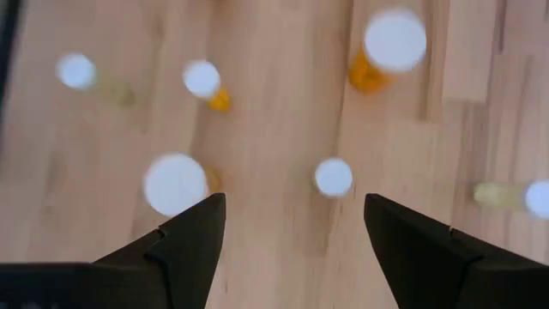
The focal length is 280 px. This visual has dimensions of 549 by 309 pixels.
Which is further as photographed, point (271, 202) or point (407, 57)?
point (271, 202)

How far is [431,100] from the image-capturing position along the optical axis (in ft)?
0.88

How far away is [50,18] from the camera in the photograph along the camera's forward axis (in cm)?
29.1

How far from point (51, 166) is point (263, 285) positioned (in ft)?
0.79

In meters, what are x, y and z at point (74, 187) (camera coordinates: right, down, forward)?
(-0.197, 0.030, 0.273)

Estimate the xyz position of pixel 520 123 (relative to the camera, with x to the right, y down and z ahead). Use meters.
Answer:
(0.235, -0.032, 0.262)

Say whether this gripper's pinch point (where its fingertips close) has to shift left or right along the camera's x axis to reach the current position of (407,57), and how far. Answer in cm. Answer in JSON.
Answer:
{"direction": "right", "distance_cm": 8.7}

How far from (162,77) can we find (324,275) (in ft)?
0.82

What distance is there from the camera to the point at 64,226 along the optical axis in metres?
0.27

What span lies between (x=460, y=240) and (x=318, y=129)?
20.7cm

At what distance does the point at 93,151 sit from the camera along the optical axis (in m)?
0.28

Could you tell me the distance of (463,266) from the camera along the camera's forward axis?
0.195 feet

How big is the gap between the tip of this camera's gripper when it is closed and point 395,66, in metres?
0.15

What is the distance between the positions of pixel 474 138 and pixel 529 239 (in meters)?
0.10

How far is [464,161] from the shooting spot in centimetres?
26.1

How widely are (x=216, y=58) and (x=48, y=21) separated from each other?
0.609 ft

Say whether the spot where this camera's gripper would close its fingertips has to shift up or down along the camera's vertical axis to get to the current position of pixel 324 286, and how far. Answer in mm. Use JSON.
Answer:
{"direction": "down", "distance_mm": 101}

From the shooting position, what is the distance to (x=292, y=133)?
269 mm

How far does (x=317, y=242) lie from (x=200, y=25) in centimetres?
24.5

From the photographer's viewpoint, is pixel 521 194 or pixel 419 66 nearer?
pixel 521 194

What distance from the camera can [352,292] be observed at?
0.26m

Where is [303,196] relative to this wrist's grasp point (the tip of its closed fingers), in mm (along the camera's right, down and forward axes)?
(18, 19, 155)

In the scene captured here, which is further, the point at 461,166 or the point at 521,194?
the point at 461,166

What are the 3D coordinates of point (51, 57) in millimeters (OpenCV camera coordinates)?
(-231, -103, 287)

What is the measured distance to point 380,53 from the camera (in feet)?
0.67
